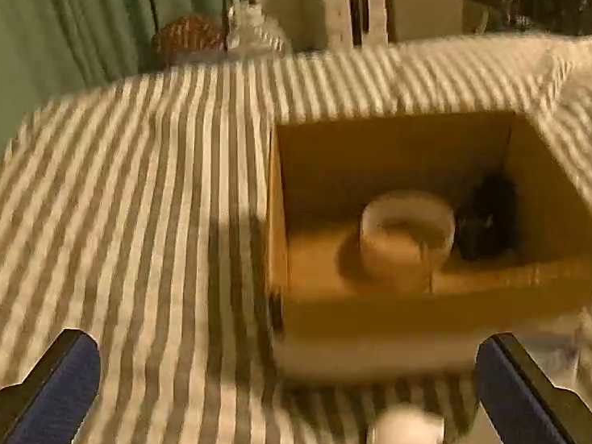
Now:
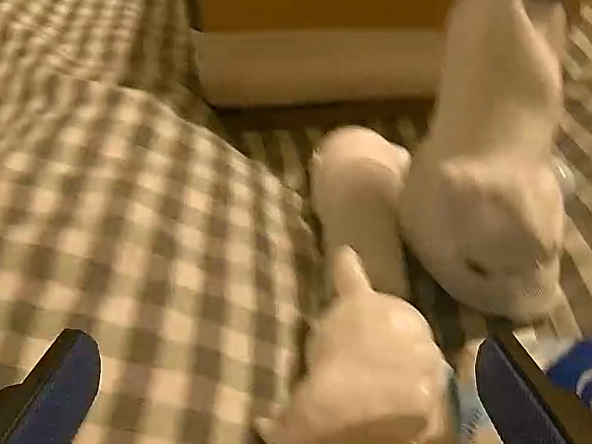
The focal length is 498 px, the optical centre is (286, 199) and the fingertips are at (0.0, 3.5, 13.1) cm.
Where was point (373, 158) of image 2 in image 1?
[416, 443]
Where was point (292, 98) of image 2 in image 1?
[353, 377]
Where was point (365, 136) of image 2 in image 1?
[411, 420]
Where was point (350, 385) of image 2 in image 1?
out of view
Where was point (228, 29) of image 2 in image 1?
[303, 337]
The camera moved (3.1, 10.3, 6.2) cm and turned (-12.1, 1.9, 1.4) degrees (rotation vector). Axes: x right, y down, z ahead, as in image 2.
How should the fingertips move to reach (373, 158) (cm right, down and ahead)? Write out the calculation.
In image 1: (416, 443)
Lens distortion: too large to triangulate
Depth ≈ 22.0 cm
Right of the camera = (x - centre x) * depth / focal length = (373 - 286) * 22.0 / 498 = 3.8 cm
Down from the camera = (y - centre y) * depth / focal length = (158 - 199) * 22.0 / 498 = -1.8 cm
From the fingertips = (right, down, depth) - fingertips = (3.8, -1.8, 22.0) - (0.0, 3.5, 13.1) = (3.8, -5.3, 8.9) cm
Between the fingers? no
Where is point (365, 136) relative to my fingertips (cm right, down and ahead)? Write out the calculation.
In image 1: (411, 420)
Lens distortion: too large to triangulate
Depth ≈ 23.4 cm
Right of the camera = (x - centre x) * depth / focal length = (365 - 286) * 23.4 / 498 = 3.7 cm
Down from the camera = (y - centre y) * depth / focal length = (136 - 199) * 23.4 / 498 = -3.0 cm
From the fingertips = (right, down, depth) - fingertips = (3.7, -3.0, 23.4) - (0.0, 3.5, 13.1) = (3.7, -6.5, 10.3) cm
Between the fingers? no
